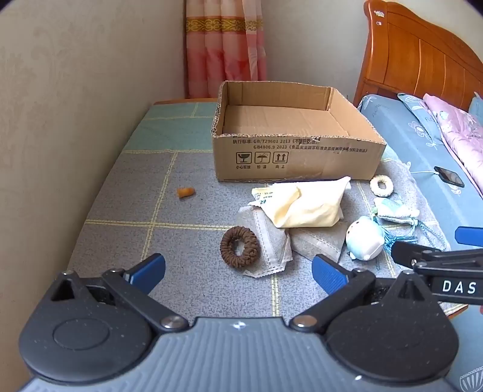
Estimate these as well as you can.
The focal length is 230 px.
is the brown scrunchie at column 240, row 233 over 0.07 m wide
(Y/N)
N.
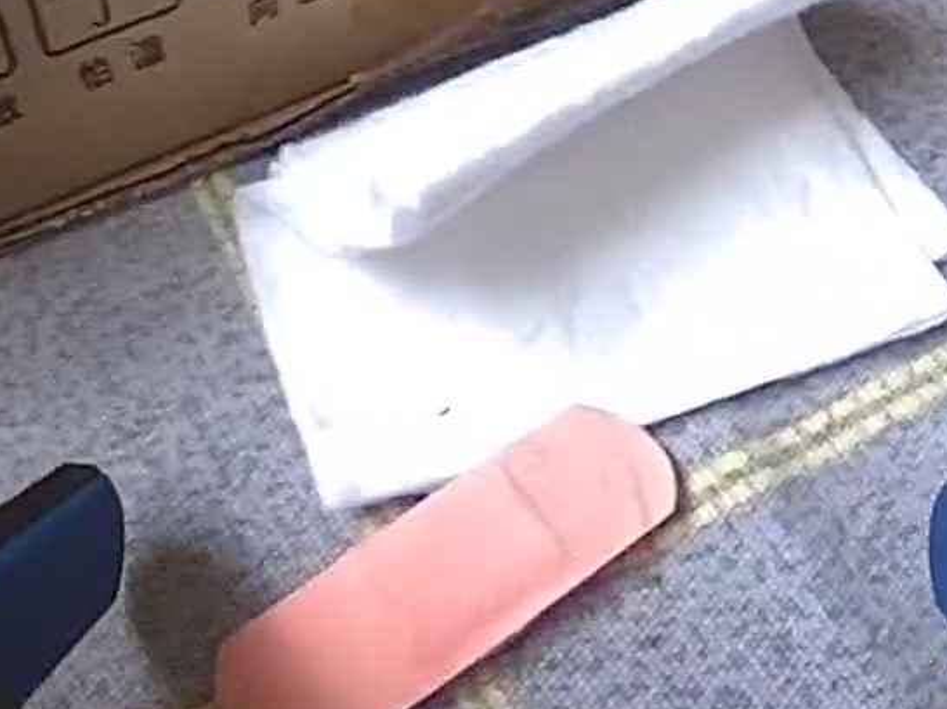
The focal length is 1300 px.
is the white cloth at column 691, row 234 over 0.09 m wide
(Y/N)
N.
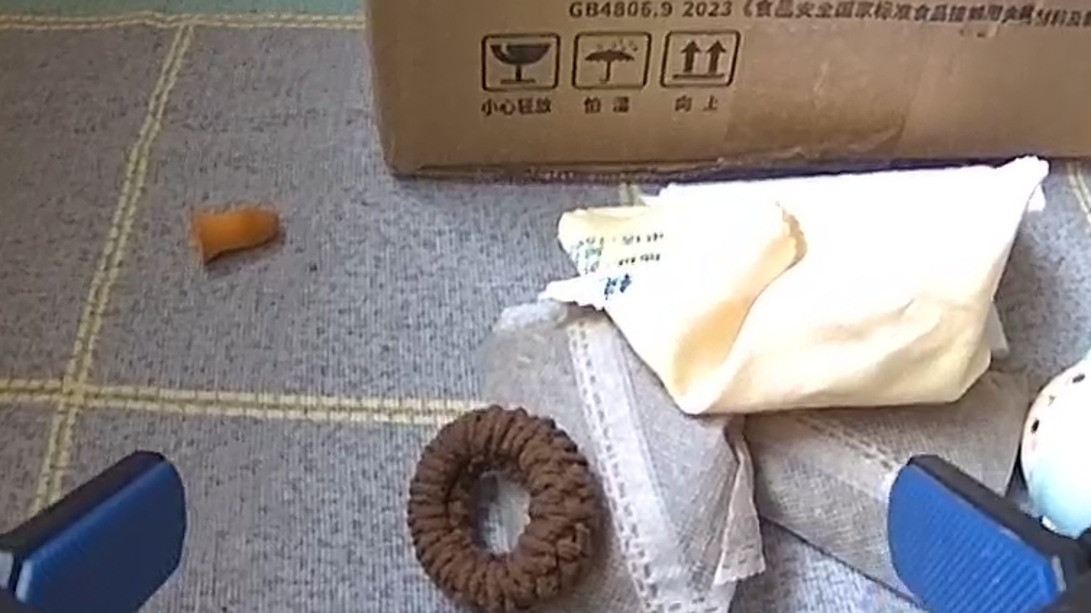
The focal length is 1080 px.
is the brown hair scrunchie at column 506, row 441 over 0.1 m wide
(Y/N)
N.
